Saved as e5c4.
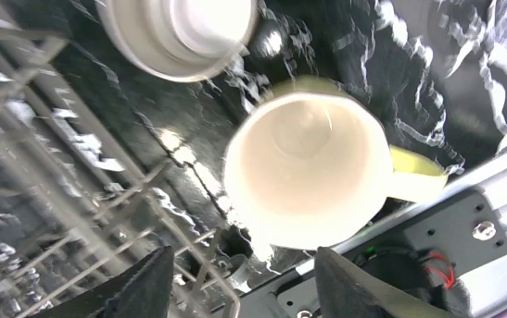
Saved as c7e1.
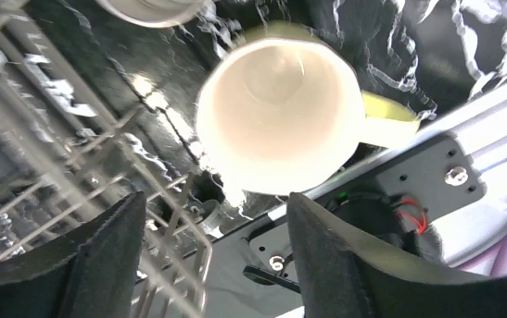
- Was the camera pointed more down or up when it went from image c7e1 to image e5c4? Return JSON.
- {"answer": "up"}
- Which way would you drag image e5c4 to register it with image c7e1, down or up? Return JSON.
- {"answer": "up"}
